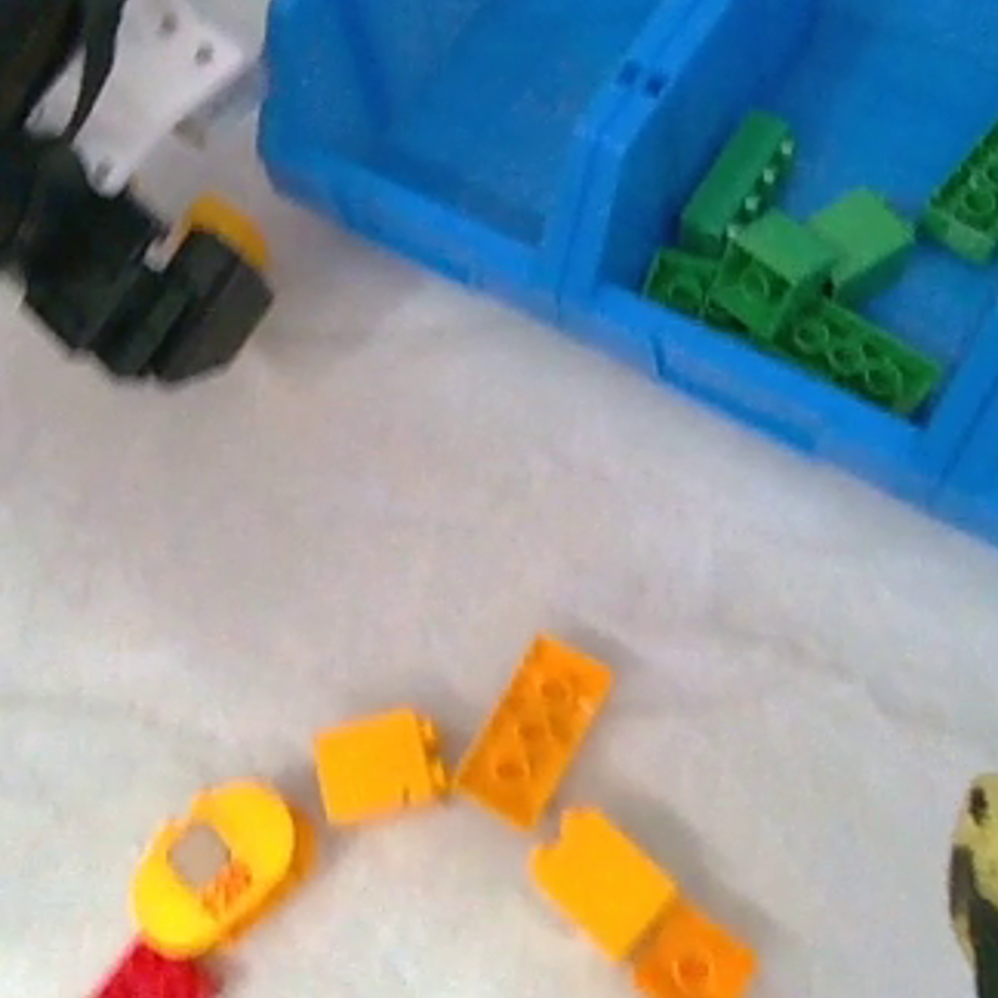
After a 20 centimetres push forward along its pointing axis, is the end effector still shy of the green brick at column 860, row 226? Yes
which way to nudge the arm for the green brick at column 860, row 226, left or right right
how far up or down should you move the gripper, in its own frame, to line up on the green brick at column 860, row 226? Down by 8.3 centimetres
